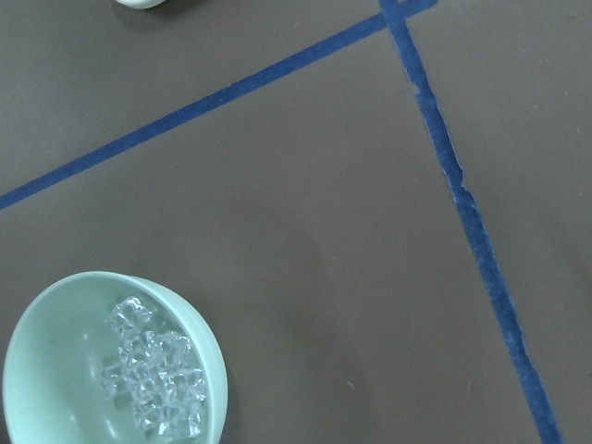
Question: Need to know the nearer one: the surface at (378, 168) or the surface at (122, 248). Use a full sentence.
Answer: Of the surface at (378, 168) and the surface at (122, 248), nearest the camera position is the surface at (378, 168).

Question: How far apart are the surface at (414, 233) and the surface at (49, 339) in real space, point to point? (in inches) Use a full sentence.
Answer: Measured point to point, the surface at (414, 233) and the surface at (49, 339) are 9.0 inches apart.

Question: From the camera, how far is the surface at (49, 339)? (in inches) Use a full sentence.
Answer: Looking through the camera, the surface at (49, 339) is about 10.3 inches away.

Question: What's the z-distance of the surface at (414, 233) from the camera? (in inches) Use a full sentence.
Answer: From the viewpoint of this photo, the surface at (414, 233) is 9.3 inches away.

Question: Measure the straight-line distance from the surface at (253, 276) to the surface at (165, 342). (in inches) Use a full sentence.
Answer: Between the surface at (253, 276) and the surface at (165, 342), the distance is 2.8 inches.

